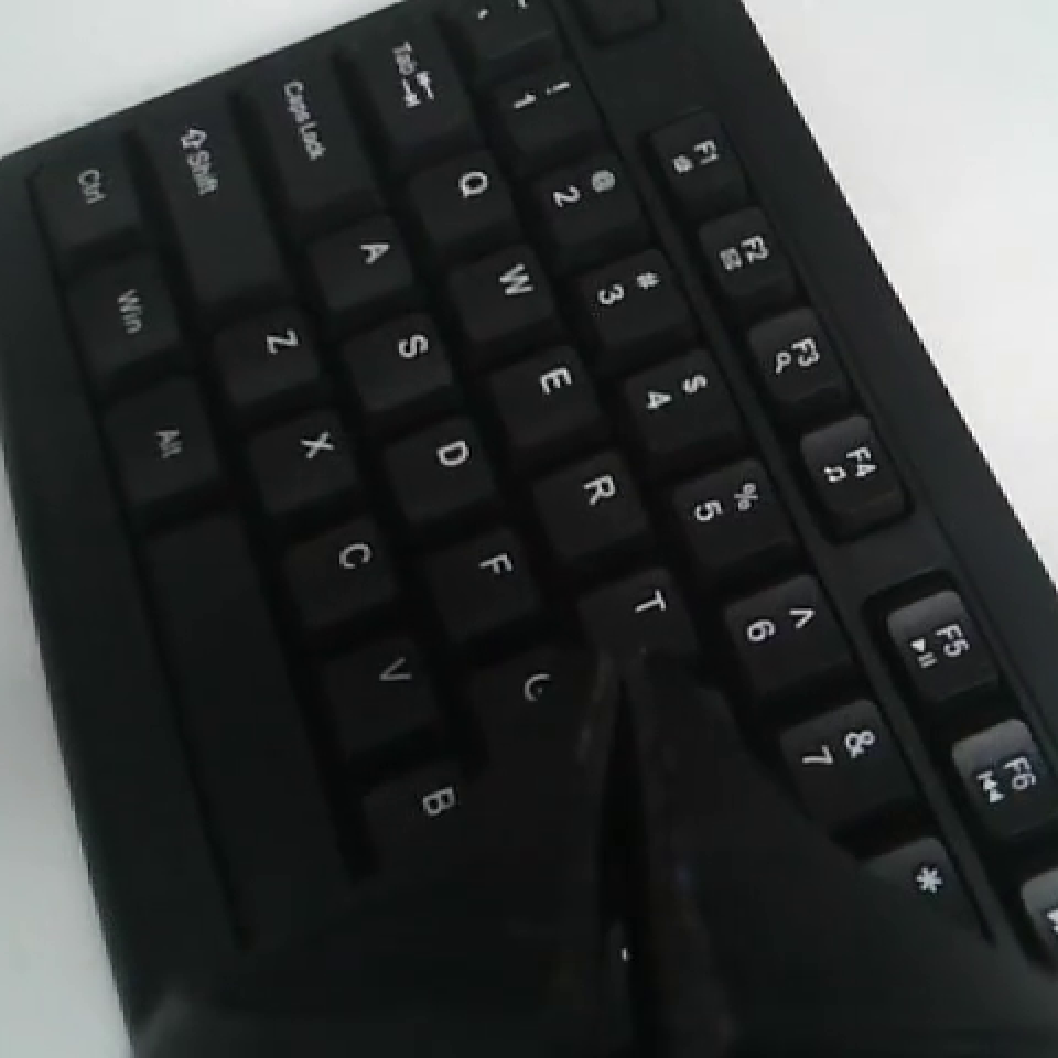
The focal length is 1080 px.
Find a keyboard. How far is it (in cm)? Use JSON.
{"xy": [448, 347], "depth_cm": 17.3}
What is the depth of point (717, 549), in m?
0.159
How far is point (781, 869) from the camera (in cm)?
7.2
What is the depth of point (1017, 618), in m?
0.155
